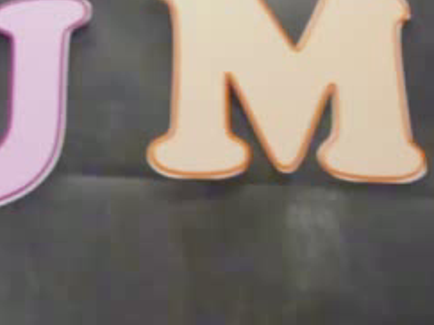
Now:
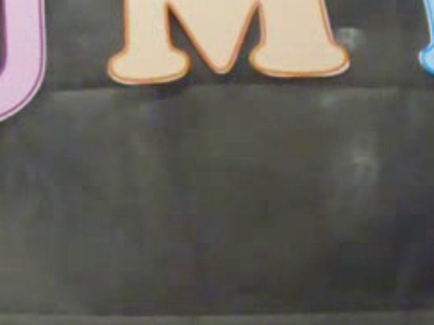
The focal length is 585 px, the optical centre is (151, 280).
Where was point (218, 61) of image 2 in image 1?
[283, 157]
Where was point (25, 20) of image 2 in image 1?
[41, 75]
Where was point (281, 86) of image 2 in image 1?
[348, 192]
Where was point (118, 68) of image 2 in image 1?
[161, 155]
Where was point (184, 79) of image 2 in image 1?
[240, 176]
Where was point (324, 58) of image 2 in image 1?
[400, 160]
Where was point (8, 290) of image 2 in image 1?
out of view
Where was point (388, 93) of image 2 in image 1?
out of view
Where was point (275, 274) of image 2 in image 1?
out of view
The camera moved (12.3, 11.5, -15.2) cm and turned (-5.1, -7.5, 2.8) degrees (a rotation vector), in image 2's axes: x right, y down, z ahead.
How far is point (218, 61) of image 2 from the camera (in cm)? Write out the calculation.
Same point in image 1: (283, 157)
Lens distortion: too large to triangulate
Estimated depth ~ 74.1 cm
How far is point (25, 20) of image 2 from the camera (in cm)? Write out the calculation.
Same point in image 1: (41, 75)
Lens distortion: too large to triangulate
Estimated depth ~ 79.0 cm
